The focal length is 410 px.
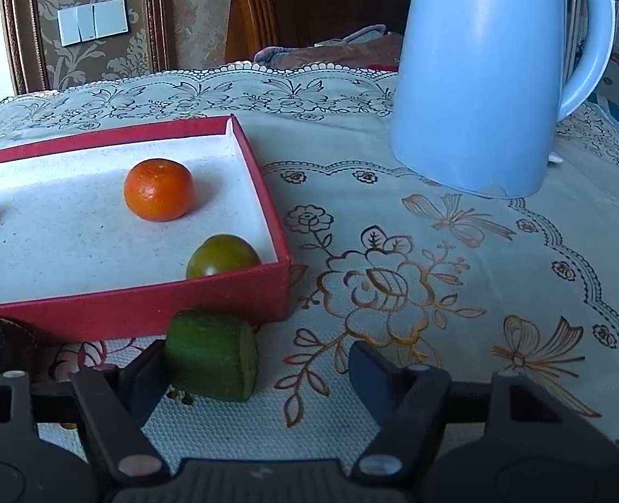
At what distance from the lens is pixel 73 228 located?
0.23 meters

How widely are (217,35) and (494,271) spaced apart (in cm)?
116.2

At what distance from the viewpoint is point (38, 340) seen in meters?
0.15

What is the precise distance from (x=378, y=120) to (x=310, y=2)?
1.02 meters

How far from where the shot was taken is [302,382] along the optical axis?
6.32 inches

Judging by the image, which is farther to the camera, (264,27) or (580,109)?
(264,27)

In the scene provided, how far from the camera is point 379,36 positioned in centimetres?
139.7

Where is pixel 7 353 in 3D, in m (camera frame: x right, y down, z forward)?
(-0.115, 0.041, 0.124)

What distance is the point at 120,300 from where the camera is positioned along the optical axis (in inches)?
5.88

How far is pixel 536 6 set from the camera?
8.80 inches

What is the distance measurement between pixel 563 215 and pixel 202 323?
28.4 cm

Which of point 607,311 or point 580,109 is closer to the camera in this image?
point 607,311

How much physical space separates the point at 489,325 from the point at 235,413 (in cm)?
12.8

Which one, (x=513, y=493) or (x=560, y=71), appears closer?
(x=513, y=493)

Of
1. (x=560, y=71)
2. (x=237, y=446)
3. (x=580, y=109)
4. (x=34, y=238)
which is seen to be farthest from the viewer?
(x=580, y=109)

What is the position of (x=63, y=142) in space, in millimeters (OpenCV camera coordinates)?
(-193, -88, 275)

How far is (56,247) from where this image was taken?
21.4cm

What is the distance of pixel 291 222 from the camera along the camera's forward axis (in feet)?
0.83

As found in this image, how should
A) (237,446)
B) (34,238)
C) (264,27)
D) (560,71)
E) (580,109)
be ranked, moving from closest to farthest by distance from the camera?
(237,446) → (34,238) → (560,71) → (580,109) → (264,27)

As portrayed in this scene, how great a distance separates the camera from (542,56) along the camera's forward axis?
0.805 ft

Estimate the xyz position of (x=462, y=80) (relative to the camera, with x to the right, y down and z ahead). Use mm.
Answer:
(116, -124, 270)

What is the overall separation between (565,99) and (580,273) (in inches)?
6.77

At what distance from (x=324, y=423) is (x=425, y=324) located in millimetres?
72
